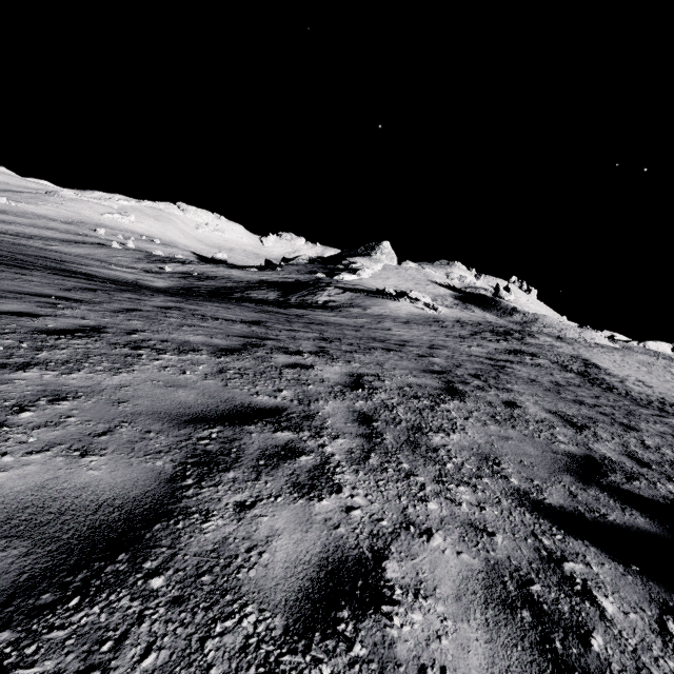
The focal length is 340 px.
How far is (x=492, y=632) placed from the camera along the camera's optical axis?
5.26 feet

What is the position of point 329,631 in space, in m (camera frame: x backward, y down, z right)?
(-1.43, 1.25, -0.03)

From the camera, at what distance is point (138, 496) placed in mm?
1924

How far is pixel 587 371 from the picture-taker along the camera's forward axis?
18.5 m

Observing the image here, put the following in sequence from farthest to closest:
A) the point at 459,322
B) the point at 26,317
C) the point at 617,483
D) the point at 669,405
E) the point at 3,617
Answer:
1. the point at 459,322
2. the point at 669,405
3. the point at 26,317
4. the point at 617,483
5. the point at 3,617

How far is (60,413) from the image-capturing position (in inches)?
101

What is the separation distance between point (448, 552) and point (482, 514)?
652mm

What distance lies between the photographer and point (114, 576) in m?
1.44

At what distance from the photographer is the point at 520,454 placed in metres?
3.98

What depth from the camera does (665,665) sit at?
5.38ft

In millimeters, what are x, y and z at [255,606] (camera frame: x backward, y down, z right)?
(-1463, 1168, -354)

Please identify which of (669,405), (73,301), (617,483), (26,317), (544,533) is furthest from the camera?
(669,405)

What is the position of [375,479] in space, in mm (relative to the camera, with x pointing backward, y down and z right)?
(-2703, 1145, 308)

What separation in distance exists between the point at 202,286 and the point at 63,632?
3402cm

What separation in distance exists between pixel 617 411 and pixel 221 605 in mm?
10993

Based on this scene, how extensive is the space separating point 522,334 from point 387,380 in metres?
28.9

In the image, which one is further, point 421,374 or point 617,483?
point 421,374

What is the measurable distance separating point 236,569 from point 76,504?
3.03 feet

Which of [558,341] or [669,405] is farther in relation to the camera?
[558,341]

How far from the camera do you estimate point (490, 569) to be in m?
2.01

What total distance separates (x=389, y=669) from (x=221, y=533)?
99cm

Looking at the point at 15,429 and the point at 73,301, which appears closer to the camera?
the point at 15,429

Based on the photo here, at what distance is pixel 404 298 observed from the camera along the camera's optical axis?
33.5 meters
